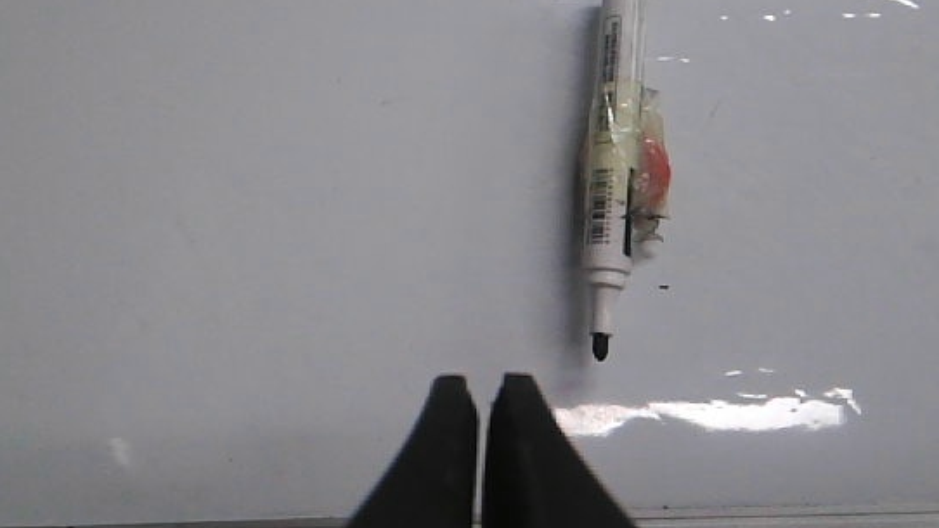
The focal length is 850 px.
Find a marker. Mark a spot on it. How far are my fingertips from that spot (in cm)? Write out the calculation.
Where the fingertips would meet: at (479, 436), depth ≈ 11.6 cm
Marker: at (617, 85), depth ≈ 26.8 cm
Ahead = object depth − fingertip depth = 26.8 − 11.6 = 15.2 cm
Right of the fingertips ≈ 4.3 cm
Down from the fingertips ≈ -6.7 cm
Total distance = √(ahead² + right² + down²) = √(15.2² + 4.3² + (-6.7)²) = 17.2 cm
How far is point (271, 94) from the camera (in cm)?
29.3
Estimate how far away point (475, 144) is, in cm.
28.8
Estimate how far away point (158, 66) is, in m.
0.29
